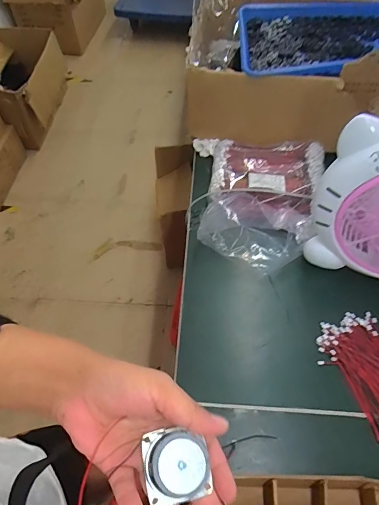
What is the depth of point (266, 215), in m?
0.675
